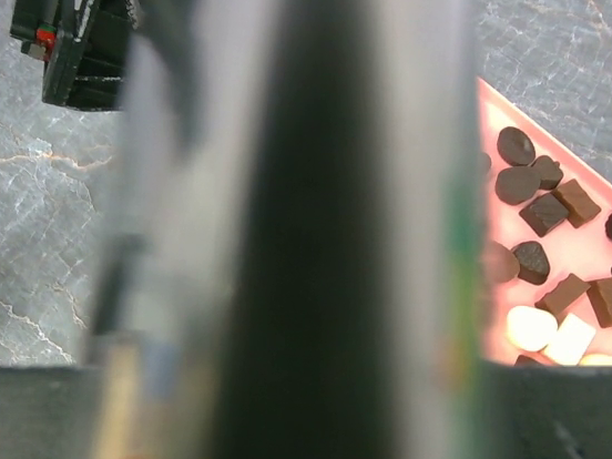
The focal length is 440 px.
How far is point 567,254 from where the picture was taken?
33.1 cm

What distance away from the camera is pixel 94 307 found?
34.6 centimetres

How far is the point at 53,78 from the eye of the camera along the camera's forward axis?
0.713 feet

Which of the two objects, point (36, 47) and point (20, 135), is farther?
point (20, 135)

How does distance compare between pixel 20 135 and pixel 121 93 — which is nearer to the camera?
pixel 121 93

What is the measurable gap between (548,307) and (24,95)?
19.90 inches

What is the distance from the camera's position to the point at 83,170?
15.52 inches

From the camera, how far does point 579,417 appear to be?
0.031 metres

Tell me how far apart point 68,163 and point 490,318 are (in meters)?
0.383

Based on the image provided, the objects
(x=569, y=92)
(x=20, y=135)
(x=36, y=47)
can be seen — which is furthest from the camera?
(x=20, y=135)

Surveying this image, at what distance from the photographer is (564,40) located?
16.18 inches

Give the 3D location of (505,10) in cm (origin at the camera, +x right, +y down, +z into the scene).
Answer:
(20.3, -22.3, 43.0)

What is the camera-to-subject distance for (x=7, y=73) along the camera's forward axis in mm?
445

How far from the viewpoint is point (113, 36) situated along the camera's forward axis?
0.707 ft

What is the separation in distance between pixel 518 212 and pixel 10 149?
0.458 meters

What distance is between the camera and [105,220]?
1.226ft

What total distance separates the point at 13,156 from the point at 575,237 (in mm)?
496

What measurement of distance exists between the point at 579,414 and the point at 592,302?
343 millimetres

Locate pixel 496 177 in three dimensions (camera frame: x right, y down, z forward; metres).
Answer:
(0.159, -0.043, 0.357)

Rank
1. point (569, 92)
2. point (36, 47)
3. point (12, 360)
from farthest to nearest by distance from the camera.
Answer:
point (569, 92) → point (12, 360) → point (36, 47)

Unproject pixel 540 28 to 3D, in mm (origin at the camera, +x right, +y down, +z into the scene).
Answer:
(233, -200, 419)

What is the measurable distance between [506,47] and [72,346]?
0.466 meters

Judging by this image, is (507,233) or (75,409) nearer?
(75,409)
